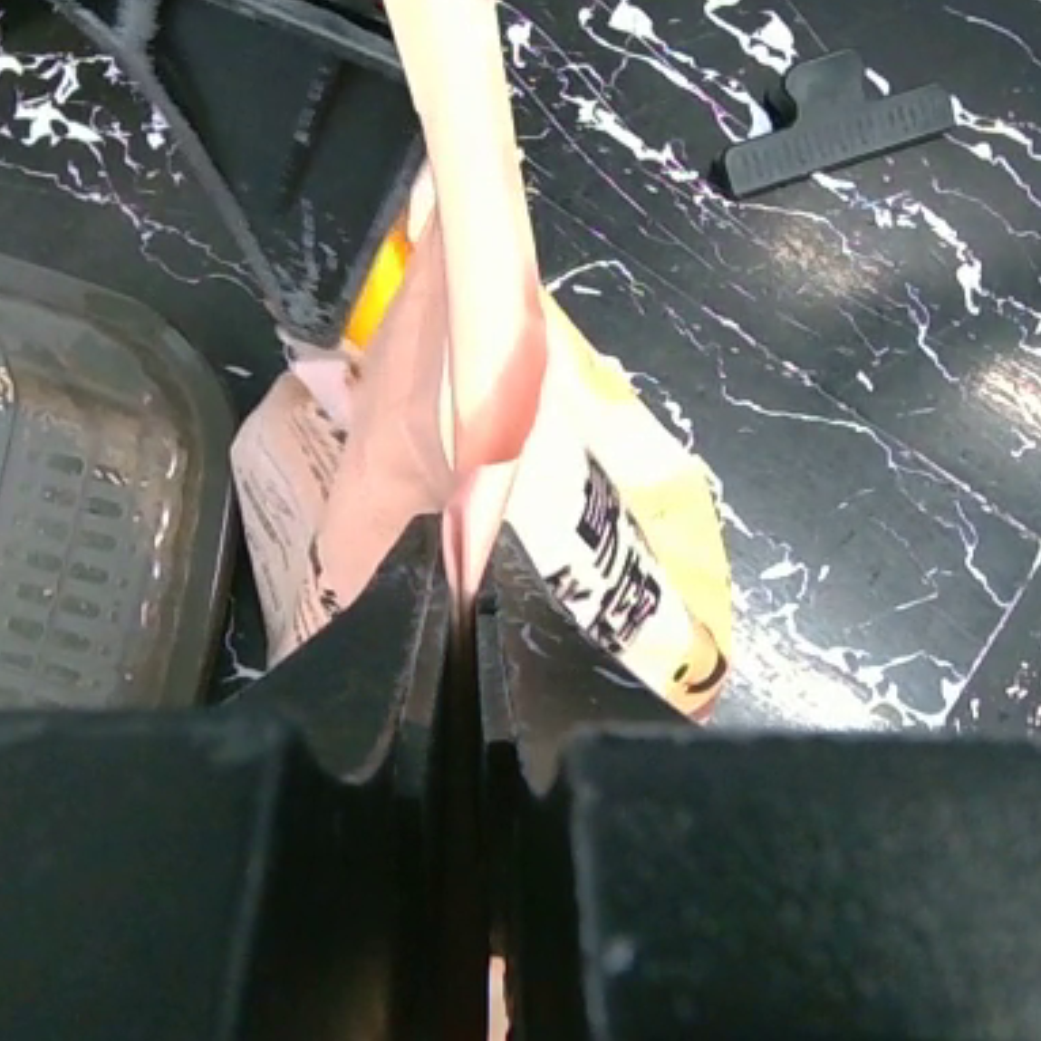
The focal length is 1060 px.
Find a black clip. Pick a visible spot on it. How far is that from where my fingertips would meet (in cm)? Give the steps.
Where the fingertips would meet: pixel (460, 542), depth ≈ 14.9 cm
Black clip: pixel (824, 110), depth ≈ 43.0 cm
Forward = object depth - fingertip depth = 43.0 - 14.9 = 28.1 cm
Right of the fingertips ≈ 14.5 cm
Down from the fingertips ≈ -13.9 cm
Total distance = √(forward² + right² + down²) = √(28.1² + 14.5² + (-13.9)²) = 34.5 cm
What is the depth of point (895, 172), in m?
0.436
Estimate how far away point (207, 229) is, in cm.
43.2
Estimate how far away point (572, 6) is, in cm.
45.5
